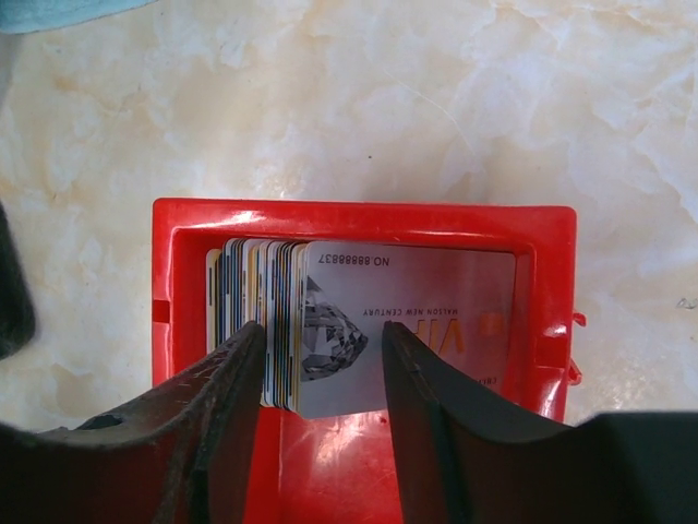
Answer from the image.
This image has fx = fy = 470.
(1) How far away does the red plastic bin at 361,216 sit from the point where this was shot?
Solution: The camera is 0.126 m from the red plastic bin at 361,216.
(2) Which is closest to the camera between the spot at pixel 182,466 and the spot at pixel 456,343?
Solution: It's the spot at pixel 182,466.
(3) depth of the spot at pixel 681,126
Solution: That's 0.170 m.
